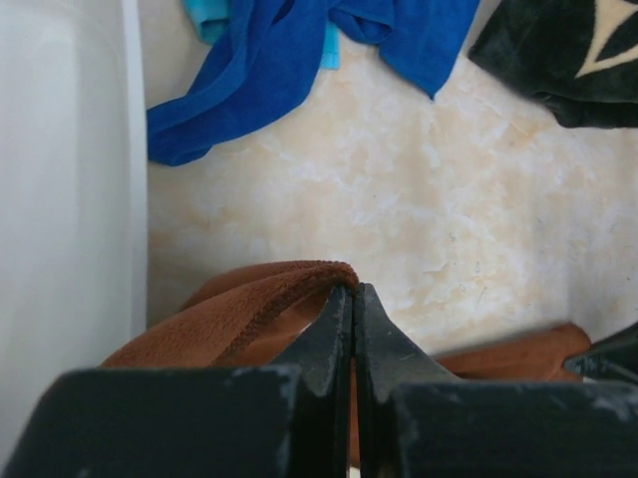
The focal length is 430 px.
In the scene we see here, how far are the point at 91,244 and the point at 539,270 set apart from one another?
0.385 metres

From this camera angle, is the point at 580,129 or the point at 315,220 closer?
the point at 315,220

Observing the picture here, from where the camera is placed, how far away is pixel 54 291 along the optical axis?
11.53 inches

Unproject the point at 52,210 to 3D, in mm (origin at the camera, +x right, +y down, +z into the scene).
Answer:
(-176, -19, 298)

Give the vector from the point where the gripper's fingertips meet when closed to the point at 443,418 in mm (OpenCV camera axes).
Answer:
(-3, -6, -117)

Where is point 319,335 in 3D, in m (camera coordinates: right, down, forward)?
(0.000, 0.022, 0.098)

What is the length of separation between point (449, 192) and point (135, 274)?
0.272 meters

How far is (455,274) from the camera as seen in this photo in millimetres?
379

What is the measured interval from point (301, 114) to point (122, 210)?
0.510 ft

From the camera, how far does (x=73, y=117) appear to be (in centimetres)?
30.8

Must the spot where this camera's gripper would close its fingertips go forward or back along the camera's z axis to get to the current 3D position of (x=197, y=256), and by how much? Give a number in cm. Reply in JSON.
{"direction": "forward", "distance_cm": 17.3}

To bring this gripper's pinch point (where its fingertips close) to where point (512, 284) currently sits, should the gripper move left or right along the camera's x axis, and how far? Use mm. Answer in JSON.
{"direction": "right", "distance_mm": 172}

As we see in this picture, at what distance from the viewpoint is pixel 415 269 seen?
1.210 feet

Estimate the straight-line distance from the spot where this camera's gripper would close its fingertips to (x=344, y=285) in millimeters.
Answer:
5

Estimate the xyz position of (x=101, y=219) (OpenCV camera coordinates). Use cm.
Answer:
(-14.6, -1.3, 30.3)

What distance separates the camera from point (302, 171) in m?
0.352

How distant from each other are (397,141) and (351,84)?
2.52 inches

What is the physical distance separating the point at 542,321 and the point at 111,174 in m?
0.391

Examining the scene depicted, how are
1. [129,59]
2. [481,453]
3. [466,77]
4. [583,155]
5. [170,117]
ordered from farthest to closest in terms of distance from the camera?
[583,155] → [466,77] → [170,117] → [129,59] → [481,453]

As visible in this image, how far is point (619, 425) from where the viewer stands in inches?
1.16

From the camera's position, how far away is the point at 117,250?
0.991 feet

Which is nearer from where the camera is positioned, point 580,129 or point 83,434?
point 83,434

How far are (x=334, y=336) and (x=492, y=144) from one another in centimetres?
37.1

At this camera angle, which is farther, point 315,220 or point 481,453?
point 315,220

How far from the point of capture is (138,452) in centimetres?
3.1

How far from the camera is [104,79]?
311mm

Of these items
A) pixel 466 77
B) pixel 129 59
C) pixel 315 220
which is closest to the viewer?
pixel 129 59
